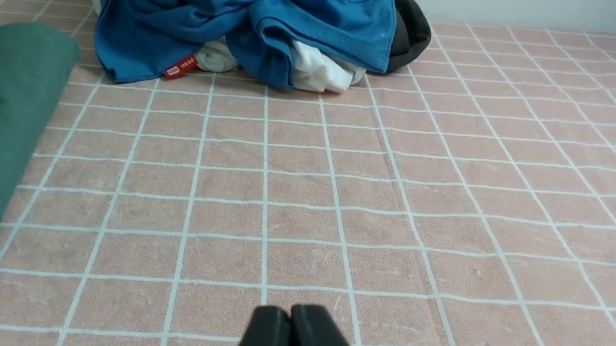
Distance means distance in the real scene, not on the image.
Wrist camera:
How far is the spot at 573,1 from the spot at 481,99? The segment joining the spot at 573,1 and the spot at 481,99 has a length of 12.8 inches.
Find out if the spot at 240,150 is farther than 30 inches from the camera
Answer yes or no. No
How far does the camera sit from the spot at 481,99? The camera is separated from the spot at 481,99 by 24.5 inches.
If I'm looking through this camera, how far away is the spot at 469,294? The spot at 469,294 sits 14.6 inches from the camera.
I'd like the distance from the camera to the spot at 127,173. Along the camera's viewing axis, the spot at 127,173 is 17.0 inches out.
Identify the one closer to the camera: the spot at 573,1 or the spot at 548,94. Between the spot at 573,1 and the spot at 548,94, the one more in the foreground is the spot at 548,94.
